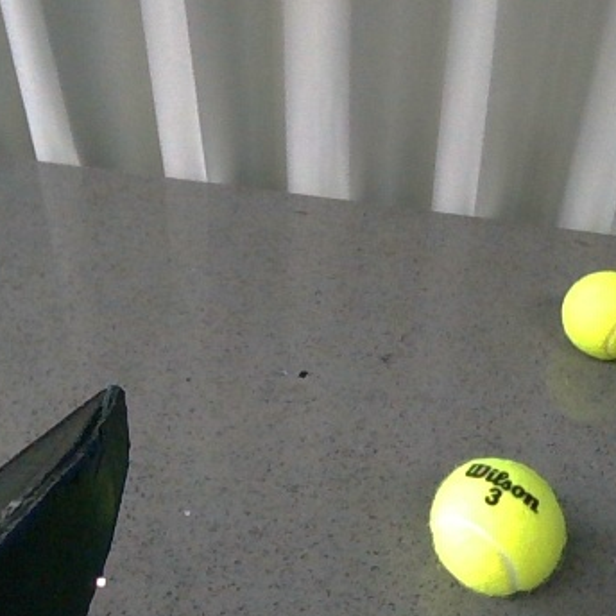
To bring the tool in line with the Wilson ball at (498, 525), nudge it right.
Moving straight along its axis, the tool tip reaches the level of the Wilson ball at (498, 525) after 16.3 cm.
